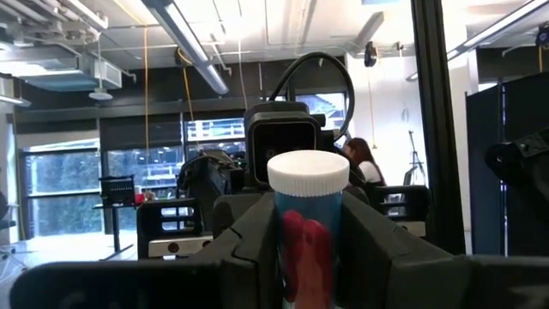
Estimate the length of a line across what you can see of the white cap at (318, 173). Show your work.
Actual span ≈ 2.5 cm
Opposite edges: (268, 173), (348, 173)
Span in the image = 348 - 268 = 80 px
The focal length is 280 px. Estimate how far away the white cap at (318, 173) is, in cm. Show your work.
Distance = focal length · actual span / span in the image = 280 · 2.5 / 80 = 8.8 cm
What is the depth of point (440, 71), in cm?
42.7
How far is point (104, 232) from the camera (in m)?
4.207
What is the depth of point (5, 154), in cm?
401.4
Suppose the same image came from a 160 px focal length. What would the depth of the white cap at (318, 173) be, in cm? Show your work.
Distance = focal length · actual span / span in the image = 160 · 2.5 / 80 = 5.0 cm
